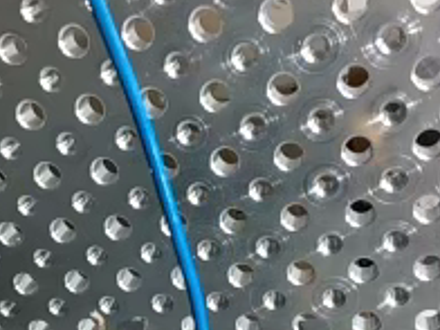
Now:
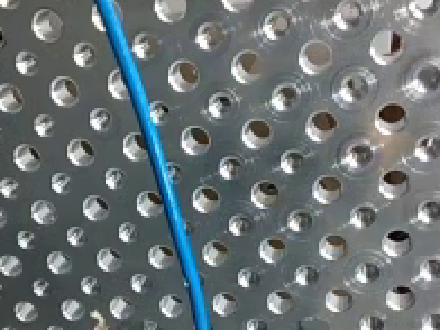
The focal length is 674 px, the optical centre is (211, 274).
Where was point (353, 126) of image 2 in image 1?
[320, 157]
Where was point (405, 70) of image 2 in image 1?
[371, 104]
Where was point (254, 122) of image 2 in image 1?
[223, 149]
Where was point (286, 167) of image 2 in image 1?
[254, 194]
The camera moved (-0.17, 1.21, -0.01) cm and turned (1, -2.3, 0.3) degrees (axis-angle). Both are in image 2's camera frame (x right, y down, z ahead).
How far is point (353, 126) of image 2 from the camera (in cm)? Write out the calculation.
Same point in image 1: (320, 157)
Lens distortion: small
With the camera's turn undone = (320, 157) rotated by (-1, 2.3, -0.3) degrees = (347, 168)
Parallax in y = 168 - 126 = 42 px
Pixels from centre = 168 - 274 = -106 px
Depth = (focal length * move down - pixels from centre * move ahead) / parallax = (674 * 1.21 - (-106) * (-0.01)) / 42 = (815.54 - 1.06) / 42 = 814.48 / 42 = 19.4 cm
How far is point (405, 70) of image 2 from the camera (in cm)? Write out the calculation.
Same point in image 1: (371, 104)
Lens distortion: small
With the camera's turn undone = (371, 104) rotated by (-1, 2.3, -0.3) degrees = (398, 114)
Parallax in y = 114 - 70 = 44 px
Pixels from centre = 114 - 274 = -160 px
Depth = (focal length * move down - pixels from centre * move ahead) / parallax = (674 * 1.21 - (-160) * (-0.01)) / 44 = (815.54 - 1.6) / 44 = 813.94 / 44 = 18.5 cm
